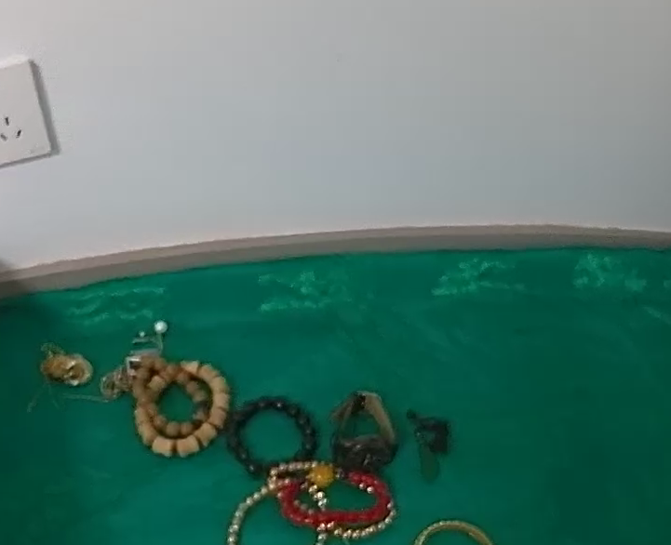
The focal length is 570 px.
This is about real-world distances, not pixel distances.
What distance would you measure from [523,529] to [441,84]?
1.303 feet

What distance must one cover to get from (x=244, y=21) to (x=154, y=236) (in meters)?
0.22

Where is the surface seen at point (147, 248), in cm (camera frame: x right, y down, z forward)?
(-18.0, -2.7, 54.1)

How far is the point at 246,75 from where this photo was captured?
0.47m

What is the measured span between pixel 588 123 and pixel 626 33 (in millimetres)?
121

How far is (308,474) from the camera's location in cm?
41.1

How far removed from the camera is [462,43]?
20.10 inches

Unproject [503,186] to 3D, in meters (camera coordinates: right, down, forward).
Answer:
(0.189, -0.102, 0.626)

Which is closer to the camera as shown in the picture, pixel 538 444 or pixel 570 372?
pixel 538 444

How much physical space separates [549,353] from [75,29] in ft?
1.72

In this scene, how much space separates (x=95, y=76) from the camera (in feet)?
1.41

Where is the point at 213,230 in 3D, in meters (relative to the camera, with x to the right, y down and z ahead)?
(-0.117, -0.043, 0.555)

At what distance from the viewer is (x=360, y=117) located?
1.736 ft

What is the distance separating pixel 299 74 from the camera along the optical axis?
0.49m

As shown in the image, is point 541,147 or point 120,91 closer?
point 120,91

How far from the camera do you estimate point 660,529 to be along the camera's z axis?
16.51 inches

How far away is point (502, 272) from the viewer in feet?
2.08

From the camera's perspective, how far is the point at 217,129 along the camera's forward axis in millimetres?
495

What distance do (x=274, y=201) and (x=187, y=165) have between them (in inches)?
3.65

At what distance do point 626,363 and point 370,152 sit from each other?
349mm

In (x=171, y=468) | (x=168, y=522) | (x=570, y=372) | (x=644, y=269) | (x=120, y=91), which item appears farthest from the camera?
(x=644, y=269)

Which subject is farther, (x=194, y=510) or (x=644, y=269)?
(x=644, y=269)

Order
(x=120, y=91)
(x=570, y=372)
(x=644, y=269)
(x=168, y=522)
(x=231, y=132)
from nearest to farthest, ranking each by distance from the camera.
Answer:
1. (x=168, y=522)
2. (x=120, y=91)
3. (x=231, y=132)
4. (x=570, y=372)
5. (x=644, y=269)
